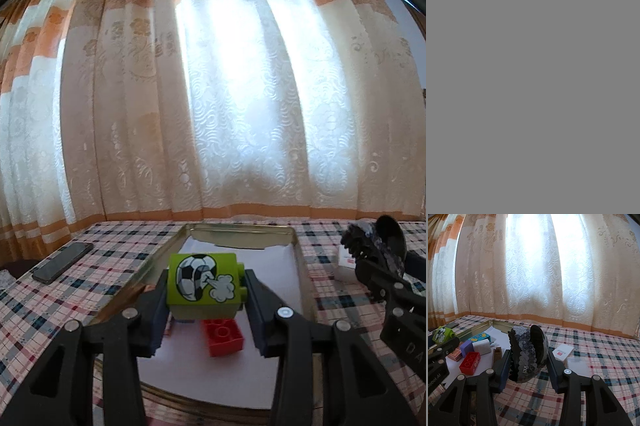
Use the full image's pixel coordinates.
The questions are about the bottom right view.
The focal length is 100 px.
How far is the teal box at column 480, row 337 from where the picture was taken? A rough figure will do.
approximately 270 mm
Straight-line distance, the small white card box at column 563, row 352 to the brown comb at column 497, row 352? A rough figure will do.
approximately 170 mm
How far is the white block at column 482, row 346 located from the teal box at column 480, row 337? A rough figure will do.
approximately 49 mm
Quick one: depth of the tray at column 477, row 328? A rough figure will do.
approximately 316 mm
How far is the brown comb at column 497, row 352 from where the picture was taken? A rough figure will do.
approximately 236 mm
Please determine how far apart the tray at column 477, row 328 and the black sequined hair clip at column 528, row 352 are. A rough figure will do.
approximately 287 mm
